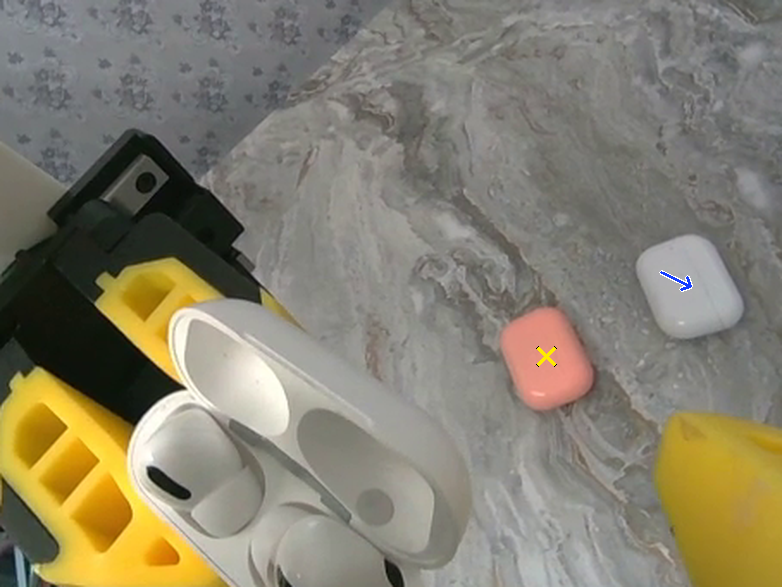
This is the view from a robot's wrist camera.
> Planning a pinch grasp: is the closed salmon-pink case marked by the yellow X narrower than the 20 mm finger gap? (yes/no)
No
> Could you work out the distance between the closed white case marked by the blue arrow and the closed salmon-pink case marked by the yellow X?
About 87 mm
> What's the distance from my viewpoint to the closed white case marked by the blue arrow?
About 370 mm
